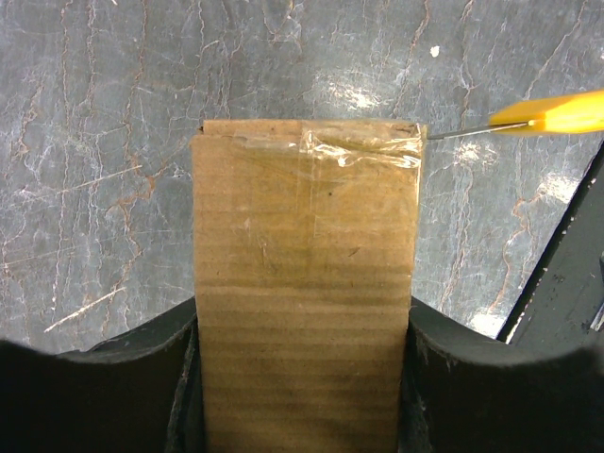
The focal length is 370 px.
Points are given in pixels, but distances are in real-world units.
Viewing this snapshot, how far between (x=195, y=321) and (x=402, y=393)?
5.2 cm

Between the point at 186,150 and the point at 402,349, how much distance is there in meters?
0.215

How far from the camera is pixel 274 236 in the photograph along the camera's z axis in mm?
83

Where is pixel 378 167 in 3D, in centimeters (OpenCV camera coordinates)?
(1.6, -1.3, 8.0)

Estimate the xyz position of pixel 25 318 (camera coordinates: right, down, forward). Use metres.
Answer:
(-0.203, 0.065, 0.264)

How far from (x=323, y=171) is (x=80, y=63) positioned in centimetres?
23.2

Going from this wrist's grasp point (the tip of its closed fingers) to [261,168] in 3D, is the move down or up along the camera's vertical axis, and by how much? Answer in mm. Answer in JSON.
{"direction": "up", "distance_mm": 32}

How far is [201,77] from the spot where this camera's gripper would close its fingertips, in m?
0.164

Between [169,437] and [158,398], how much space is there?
1.5cm

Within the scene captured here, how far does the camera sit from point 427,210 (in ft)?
0.906

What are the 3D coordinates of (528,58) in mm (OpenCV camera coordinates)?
(156, -120, 260)

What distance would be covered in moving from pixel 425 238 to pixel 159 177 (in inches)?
7.77

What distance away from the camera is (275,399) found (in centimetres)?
8.9

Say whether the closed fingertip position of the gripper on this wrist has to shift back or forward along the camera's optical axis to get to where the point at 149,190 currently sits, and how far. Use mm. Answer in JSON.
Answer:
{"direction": "forward", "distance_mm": 105}

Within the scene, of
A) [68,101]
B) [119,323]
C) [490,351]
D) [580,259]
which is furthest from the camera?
[580,259]

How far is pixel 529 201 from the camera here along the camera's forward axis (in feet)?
0.927

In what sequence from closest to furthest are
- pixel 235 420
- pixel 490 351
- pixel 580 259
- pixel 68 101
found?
pixel 490 351
pixel 235 420
pixel 68 101
pixel 580 259

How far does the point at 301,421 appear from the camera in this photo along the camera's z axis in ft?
0.294

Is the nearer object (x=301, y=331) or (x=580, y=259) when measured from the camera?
(x=301, y=331)

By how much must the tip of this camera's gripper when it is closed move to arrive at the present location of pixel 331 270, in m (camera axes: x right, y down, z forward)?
(0.007, -0.009, -0.065)

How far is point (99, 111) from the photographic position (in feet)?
0.789

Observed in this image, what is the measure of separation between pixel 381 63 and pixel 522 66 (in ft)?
0.337

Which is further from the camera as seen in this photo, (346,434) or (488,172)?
(488,172)

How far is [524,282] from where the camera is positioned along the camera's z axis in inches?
11.69

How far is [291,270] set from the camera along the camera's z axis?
0.084 meters

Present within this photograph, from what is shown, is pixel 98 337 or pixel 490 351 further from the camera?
pixel 98 337

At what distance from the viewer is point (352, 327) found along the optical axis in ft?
0.282
